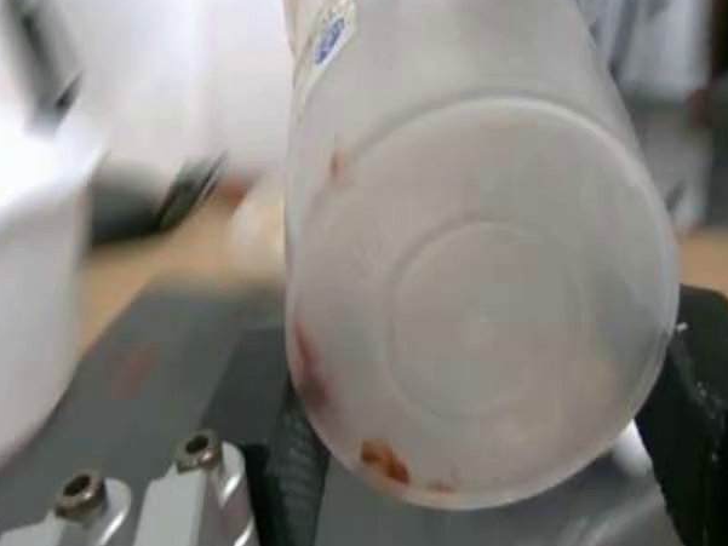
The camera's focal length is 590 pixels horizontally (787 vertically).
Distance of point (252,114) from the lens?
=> About 25.9 inches.
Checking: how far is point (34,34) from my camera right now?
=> About 20.4 inches.
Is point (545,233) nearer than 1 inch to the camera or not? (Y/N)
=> N.
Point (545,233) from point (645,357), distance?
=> About 0.9 inches.
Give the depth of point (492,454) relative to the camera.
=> About 3.6 inches.
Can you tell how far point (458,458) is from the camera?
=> About 3.7 inches.
